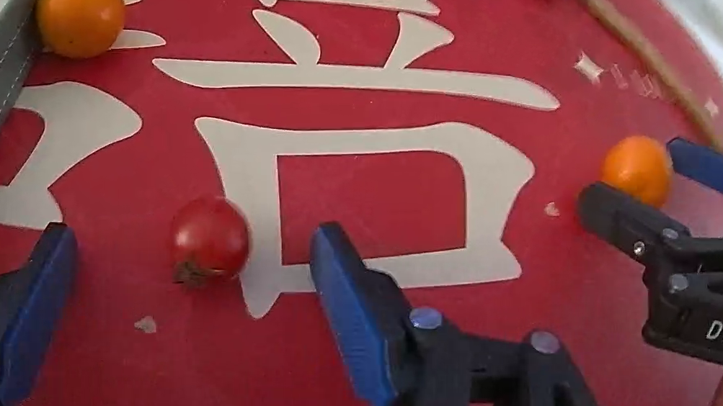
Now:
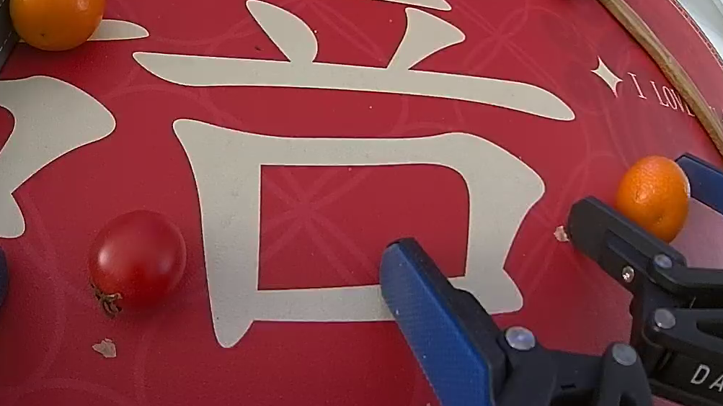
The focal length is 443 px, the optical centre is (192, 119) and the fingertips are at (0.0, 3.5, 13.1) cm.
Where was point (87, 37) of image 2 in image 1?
[109, 46]
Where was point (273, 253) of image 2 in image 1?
[293, 232]
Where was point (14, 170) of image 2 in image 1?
[48, 168]
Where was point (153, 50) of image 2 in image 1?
[171, 57]
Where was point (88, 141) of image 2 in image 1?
[116, 139]
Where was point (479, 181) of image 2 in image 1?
[473, 164]
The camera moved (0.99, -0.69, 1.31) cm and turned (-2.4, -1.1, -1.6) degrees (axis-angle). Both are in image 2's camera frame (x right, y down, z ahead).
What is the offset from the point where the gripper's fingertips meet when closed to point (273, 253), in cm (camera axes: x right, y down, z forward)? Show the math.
Same point in image 1: (293, 232)
Lens distortion: small
With the camera's turn undone = (293, 232) rotated by (2.4, 1.1, 1.6) degrees = (298, 216)
Parallax in y = 216 - 253 = -37 px
Pixels from centre = 216 - 119 = 97 px
Depth = (focal length * move down - pixels from centre * move ahead) / parallax = (443 * (-0.69) - 97 * 1.31) / (-37) = (-305.67 - 127.07) / (-37) = -432.74 / (-37) = 11.7 cm
Right of the camera: about 2.2 cm
Down from the camera: about 3.7 cm
Offset = (right, down, depth) - fingertips = (2.2, 3.7, 11.7) - (0.0, 3.5, 13.1) = (2.2, 0.2, -1.4) cm
Between the fingers? maybe
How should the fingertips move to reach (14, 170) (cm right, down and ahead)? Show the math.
Same point in image 1: (48, 168)
Lens distortion: too large to triangulate
Depth: about 12.9 cm
Right of the camera: about -5.5 cm
Down from the camera: about 1.6 cm
Offset = (right, down, depth) - fingertips = (-5.5, 1.6, 12.9) - (0.0, 3.5, 13.1) = (-5.5, -1.9, -0.2) cm
Between the fingers? no
